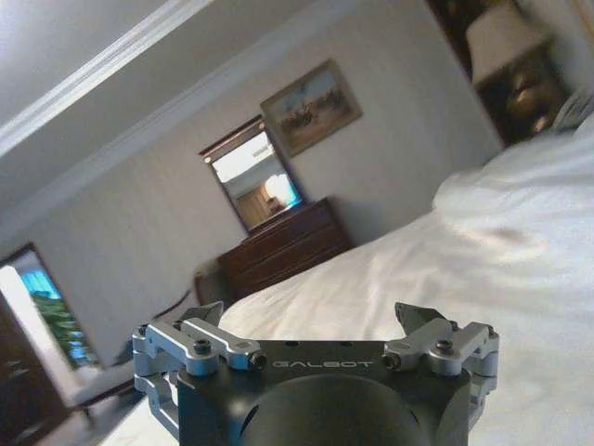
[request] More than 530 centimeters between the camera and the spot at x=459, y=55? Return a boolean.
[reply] False
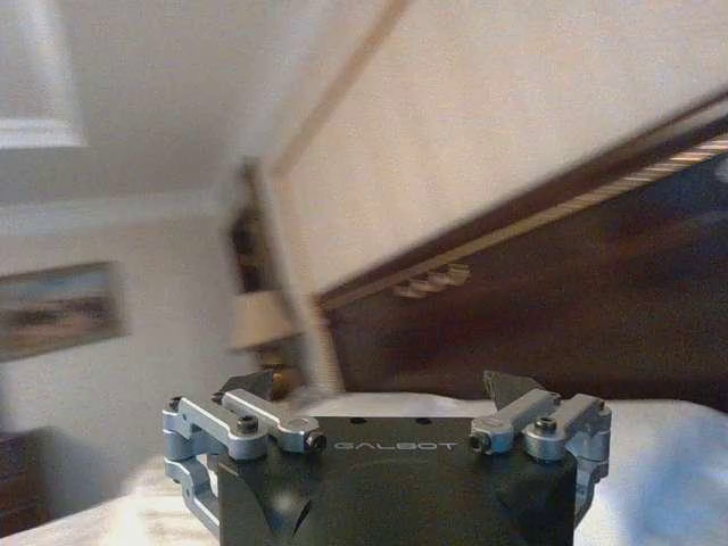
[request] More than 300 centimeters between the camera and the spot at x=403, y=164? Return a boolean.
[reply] False
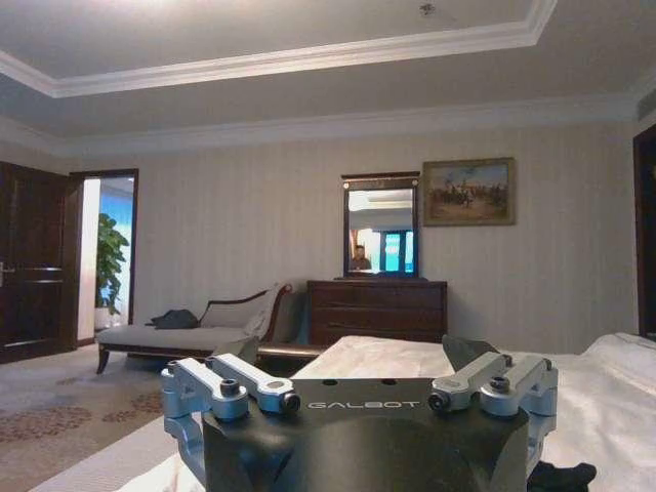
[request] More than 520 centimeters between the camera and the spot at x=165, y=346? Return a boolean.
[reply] False
